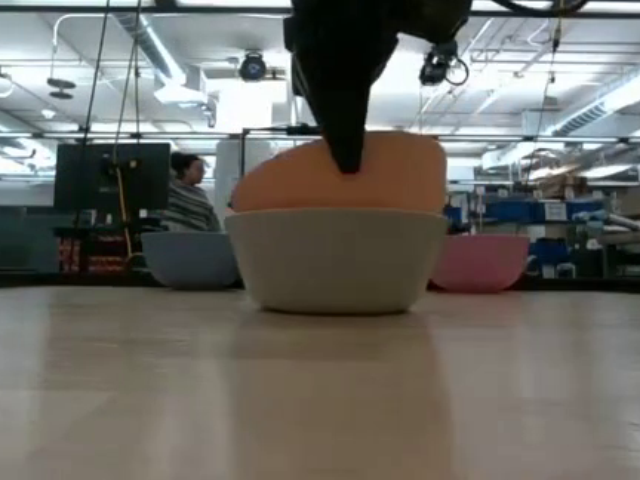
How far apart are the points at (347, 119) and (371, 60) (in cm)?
3.6
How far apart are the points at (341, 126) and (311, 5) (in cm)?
7.2
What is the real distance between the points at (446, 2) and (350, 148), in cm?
10.1
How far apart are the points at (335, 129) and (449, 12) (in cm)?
9.9
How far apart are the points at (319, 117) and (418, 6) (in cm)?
9.1
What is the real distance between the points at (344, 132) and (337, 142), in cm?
0.8
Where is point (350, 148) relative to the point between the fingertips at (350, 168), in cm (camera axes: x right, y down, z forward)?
-0.1, -1.1, -0.8
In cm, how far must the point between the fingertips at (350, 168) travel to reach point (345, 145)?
1.6
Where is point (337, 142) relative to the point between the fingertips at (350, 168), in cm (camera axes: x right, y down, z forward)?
-0.9, -1.4, -0.9
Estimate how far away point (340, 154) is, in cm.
29.1
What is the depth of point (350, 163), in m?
0.293
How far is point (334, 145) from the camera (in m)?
0.290
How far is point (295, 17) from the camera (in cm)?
29.4
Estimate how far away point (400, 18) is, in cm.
31.4
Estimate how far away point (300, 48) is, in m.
0.265
